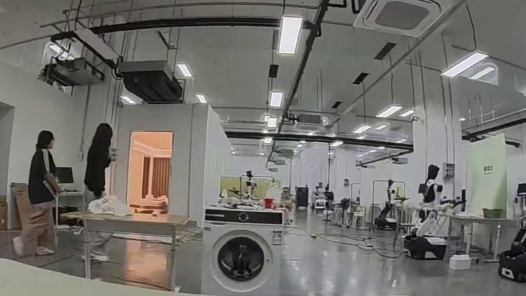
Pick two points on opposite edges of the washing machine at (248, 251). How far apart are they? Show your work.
Physical span: about 57.2 cm
Edges: (203, 250), (279, 252)
Span in pixels = sqrt((279 - 203)^2 + (252 - 250)^2) = 76 px
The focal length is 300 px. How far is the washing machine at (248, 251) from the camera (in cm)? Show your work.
Depth = focal length * physical span / span in pixels = 300 * 57.2 / 76 = 225.8 cm
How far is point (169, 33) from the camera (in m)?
7.67
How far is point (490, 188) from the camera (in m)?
4.03
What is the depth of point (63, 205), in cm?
593.8
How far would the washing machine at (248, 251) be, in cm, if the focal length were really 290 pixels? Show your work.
Depth = focal length * physical span / span in pixels = 290 * 57.2 / 76 = 218.3 cm
